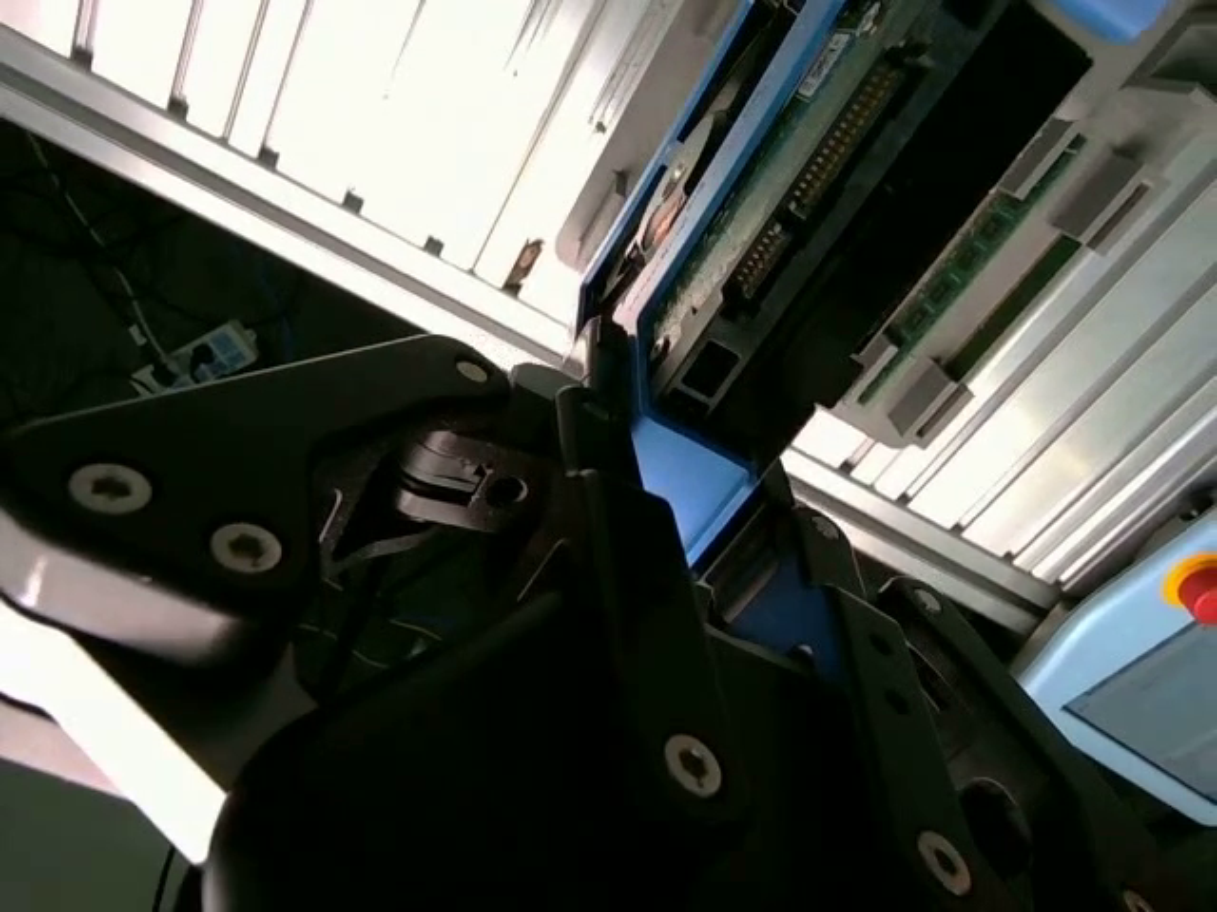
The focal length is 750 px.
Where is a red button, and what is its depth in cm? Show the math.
Location: (1198, 589)
Opposite edges: (1197, 569), (1197, 622)
Apparent size = 622 - 569 = 53 px
Actual size: about 2.7 cm
Depth = focal length * actual size / apparent size = 750 * 2.7 / 53 = 38.2 cm
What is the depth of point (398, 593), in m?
1.500
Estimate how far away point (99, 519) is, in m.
0.064
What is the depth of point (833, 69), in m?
0.119
